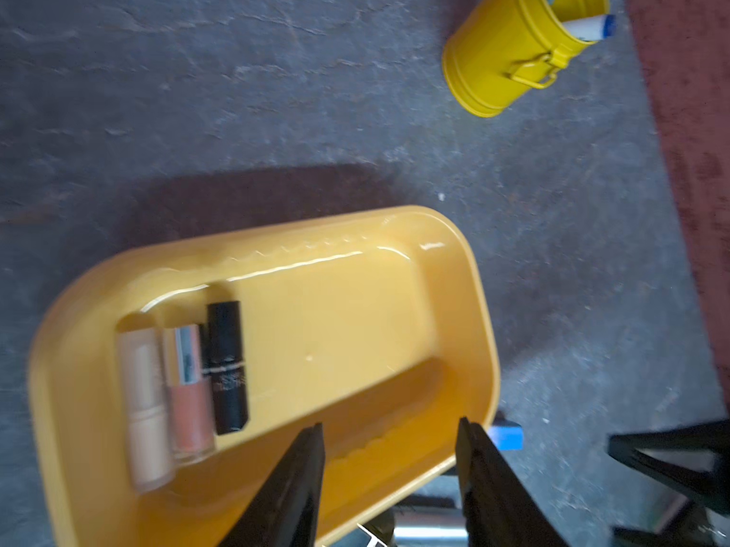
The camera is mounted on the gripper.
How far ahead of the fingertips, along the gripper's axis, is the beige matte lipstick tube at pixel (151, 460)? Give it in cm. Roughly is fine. 5
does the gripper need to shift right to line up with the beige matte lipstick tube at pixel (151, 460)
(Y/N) N
